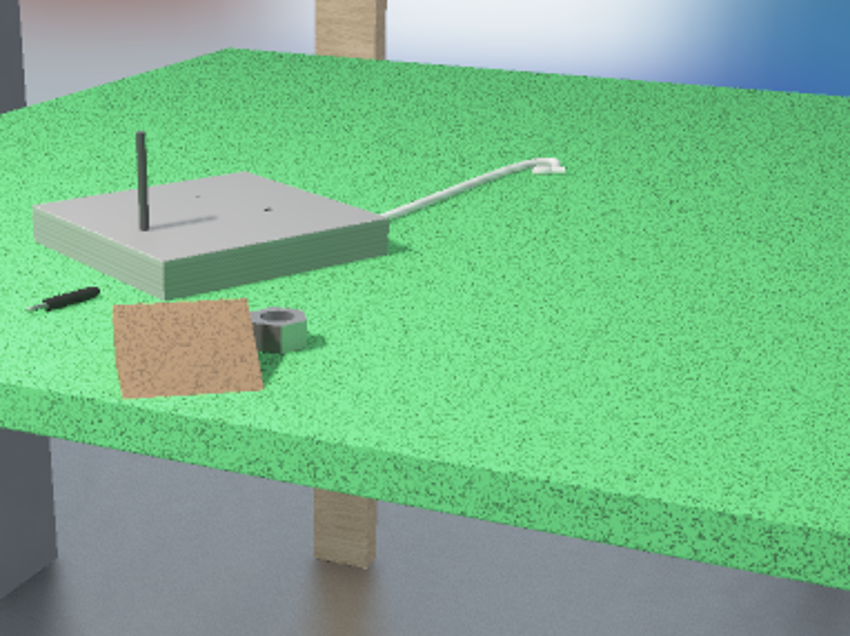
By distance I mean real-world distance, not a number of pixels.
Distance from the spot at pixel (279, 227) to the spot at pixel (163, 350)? Around 22.6 cm
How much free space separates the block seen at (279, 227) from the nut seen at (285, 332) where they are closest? Around 9.2 cm
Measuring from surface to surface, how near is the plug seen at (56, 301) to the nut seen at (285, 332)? Around 12.5 cm
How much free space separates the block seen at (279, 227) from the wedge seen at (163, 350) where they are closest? Around 10.6 cm
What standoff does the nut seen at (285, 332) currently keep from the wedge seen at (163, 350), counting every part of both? Around 0.6 cm
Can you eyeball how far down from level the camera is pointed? Around 18 deg
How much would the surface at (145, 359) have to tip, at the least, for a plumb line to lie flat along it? Around 61 deg
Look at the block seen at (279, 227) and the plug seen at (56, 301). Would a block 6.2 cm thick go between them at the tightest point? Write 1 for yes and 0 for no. 0
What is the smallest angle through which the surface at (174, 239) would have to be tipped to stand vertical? Around 90 deg
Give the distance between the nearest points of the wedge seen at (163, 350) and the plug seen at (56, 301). Around 10.0 cm
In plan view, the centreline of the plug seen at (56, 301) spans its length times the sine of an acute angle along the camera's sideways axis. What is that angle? Around 38 deg
